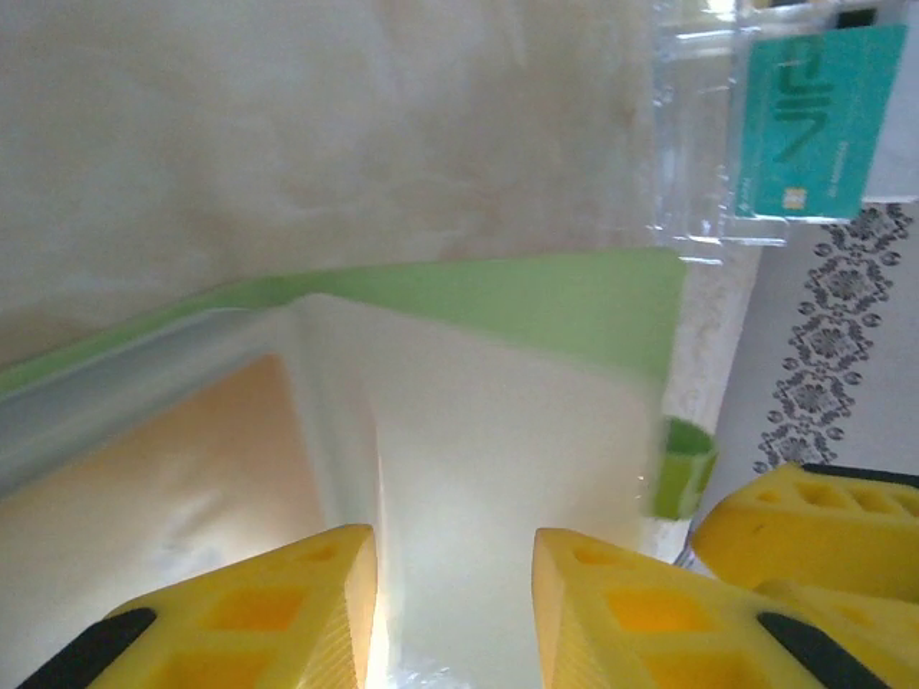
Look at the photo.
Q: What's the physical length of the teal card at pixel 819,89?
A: 8.1cm.
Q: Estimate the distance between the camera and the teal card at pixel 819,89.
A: It's 23.7cm away.
